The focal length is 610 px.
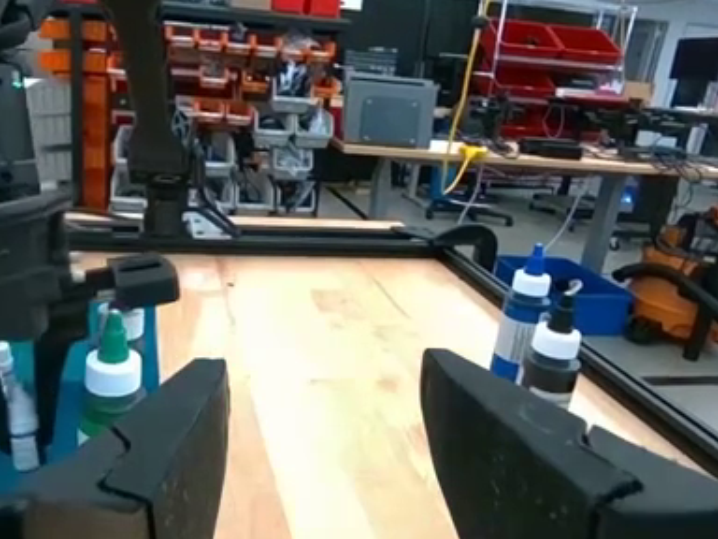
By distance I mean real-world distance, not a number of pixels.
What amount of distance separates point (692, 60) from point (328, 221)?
3369 millimetres

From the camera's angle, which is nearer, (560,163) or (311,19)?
(311,19)

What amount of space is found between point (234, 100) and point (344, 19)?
493 millimetres

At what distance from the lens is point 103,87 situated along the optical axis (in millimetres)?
2396

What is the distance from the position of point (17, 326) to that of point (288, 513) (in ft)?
0.621

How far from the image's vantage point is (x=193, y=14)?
208.6 centimetres

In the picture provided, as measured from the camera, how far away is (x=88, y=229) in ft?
2.356

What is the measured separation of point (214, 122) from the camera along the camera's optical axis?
2230 mm

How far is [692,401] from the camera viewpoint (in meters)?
2.407

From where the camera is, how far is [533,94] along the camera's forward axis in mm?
3610

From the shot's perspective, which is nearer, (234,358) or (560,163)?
(234,358)

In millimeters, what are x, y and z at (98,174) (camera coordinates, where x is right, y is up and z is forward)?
(-1152, 418, 2535)

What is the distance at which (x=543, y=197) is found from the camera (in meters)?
4.455

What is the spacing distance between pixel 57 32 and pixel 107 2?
2.218 metres

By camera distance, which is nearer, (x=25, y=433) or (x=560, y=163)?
(x=25, y=433)

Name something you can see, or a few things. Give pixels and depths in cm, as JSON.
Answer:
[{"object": "held bottle", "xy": [14, 403], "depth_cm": 29.9}]

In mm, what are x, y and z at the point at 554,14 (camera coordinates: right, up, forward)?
(1271, 1693, 4232)

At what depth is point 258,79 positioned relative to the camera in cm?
218.3
